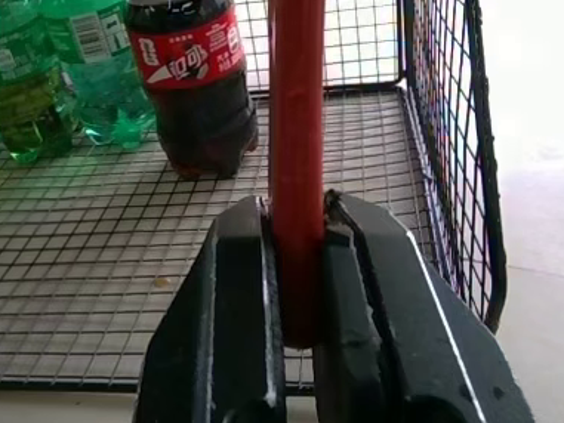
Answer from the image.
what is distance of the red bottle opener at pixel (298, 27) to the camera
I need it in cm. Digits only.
7.4
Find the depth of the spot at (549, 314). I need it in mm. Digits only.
241
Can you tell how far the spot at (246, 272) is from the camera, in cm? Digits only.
7.3
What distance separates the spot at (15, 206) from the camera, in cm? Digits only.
34.9
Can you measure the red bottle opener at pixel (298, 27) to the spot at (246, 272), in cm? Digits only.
3.2
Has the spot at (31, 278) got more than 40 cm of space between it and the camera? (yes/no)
No.
